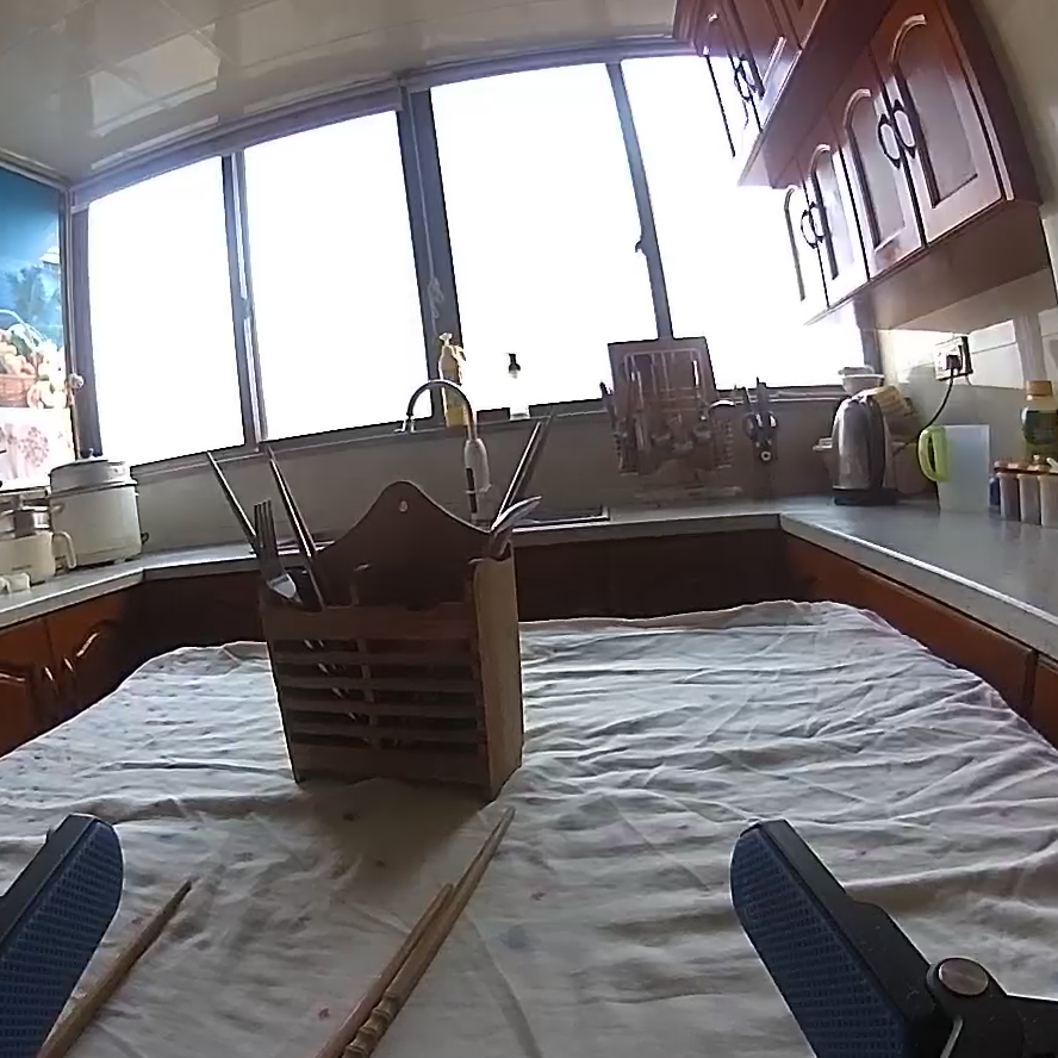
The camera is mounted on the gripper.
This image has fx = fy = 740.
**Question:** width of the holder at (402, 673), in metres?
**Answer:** approx. 0.16 m

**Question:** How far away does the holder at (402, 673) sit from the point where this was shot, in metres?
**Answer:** approx. 0.43 m

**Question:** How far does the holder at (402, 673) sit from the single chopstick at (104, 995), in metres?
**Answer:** approx. 0.24 m

